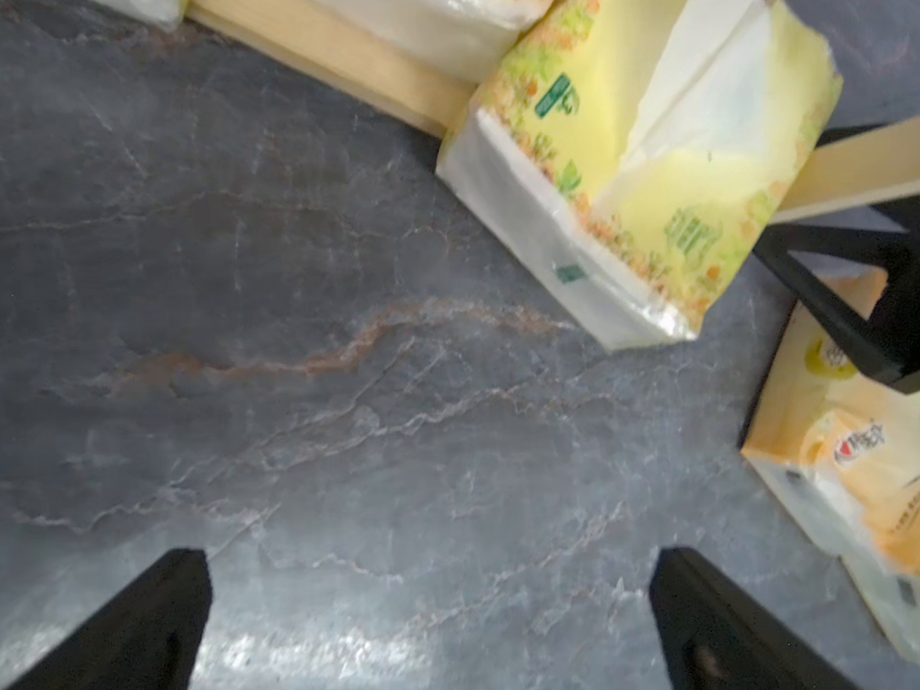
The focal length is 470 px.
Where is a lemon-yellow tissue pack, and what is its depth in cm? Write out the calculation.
Position in the image: (623, 154)
Edge pixels: (541, 22), (760, 230)
Size in pixels = √((760 - 541)² + (230 - 22)²) = 302 px
Physical size ≈ 9.5 cm
Distance = focal length × physical size / size in pixels = 470 × 9.5 / 302 = 14.8 cm
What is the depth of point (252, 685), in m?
0.152
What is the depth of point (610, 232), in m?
0.145
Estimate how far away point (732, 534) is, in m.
0.253
